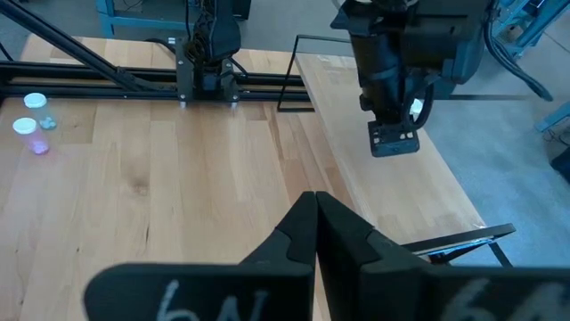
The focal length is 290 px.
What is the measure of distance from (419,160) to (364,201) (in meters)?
0.150

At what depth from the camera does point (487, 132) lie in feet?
8.084

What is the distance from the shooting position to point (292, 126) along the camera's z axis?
2.118 feet

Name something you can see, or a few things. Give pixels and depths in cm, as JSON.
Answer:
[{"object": "table", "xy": [298, 169], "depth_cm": 57.8}]

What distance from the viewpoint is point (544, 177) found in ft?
7.519

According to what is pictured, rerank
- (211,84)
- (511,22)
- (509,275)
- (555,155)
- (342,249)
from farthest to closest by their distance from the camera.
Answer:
(511,22), (555,155), (211,84), (342,249), (509,275)

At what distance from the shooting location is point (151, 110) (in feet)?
1.872

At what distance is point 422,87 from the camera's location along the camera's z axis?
33.3 cm

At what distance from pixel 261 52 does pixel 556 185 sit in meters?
2.770

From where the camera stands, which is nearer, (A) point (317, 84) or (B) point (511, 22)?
(A) point (317, 84)

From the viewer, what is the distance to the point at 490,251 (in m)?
1.676

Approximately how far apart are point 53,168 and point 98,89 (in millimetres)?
178

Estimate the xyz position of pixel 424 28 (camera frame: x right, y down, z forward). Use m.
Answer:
(0.133, -0.122, 0.266)

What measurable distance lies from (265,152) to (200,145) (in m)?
0.129

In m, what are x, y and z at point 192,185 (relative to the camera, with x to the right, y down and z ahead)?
(-0.160, 0.048, 0.499)

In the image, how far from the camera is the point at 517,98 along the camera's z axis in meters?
2.983

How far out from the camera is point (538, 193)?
2152 mm

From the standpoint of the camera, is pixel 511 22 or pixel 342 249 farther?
pixel 511 22
